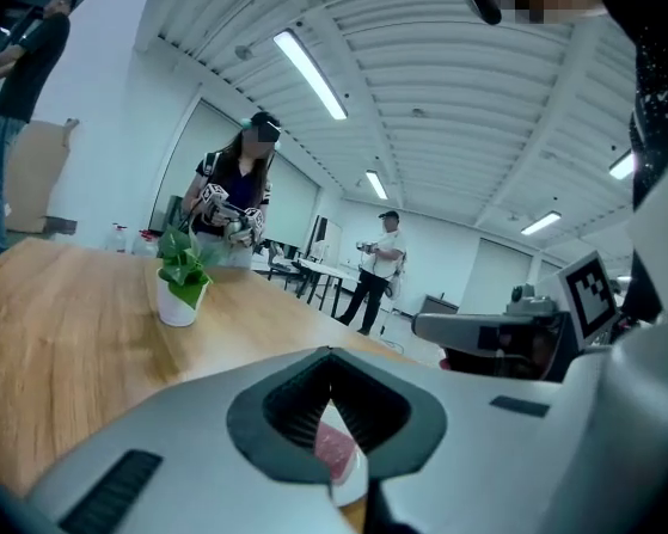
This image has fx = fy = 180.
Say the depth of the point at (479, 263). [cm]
~359 cm
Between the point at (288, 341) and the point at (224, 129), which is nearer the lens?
the point at (288, 341)
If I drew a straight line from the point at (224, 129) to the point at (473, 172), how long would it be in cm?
~408 cm
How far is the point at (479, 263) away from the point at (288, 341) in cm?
~475 cm
